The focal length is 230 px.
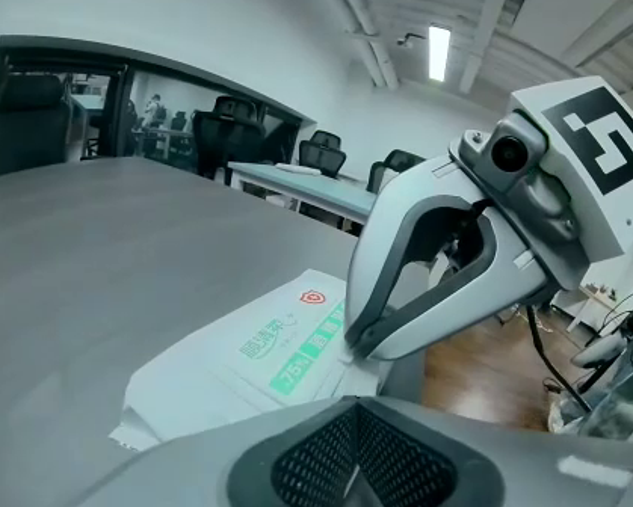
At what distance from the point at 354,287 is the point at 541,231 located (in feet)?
0.33

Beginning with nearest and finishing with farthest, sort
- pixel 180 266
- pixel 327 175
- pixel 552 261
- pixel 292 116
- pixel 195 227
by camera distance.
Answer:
1. pixel 552 261
2. pixel 180 266
3. pixel 195 227
4. pixel 327 175
5. pixel 292 116

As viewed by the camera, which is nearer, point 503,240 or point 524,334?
point 503,240

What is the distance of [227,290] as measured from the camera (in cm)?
22.4

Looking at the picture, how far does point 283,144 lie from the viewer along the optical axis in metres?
3.17

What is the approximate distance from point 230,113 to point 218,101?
14.7cm

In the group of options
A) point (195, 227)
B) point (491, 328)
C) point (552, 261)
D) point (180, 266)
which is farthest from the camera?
point (491, 328)

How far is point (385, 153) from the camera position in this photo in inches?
135.85

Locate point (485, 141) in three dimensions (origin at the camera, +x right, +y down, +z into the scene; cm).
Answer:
(8.5, -6.3, 9.7)

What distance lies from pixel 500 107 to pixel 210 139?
12.602 ft

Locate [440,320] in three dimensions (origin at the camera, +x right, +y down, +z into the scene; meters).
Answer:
(0.052, 0.028, 0.084)

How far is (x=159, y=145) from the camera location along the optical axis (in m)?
3.74

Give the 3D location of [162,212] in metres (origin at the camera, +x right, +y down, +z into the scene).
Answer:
(-0.262, -0.076, 0.363)

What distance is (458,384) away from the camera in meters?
1.01

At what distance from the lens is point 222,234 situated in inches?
13.38

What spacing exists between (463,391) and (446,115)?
3.72 m

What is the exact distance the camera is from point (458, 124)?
290.0cm

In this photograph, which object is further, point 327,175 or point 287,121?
point 287,121

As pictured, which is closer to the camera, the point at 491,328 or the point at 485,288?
the point at 485,288

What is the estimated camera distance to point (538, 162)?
7.9cm

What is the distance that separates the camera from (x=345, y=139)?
3.66 metres

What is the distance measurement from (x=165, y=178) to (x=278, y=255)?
1.553 ft
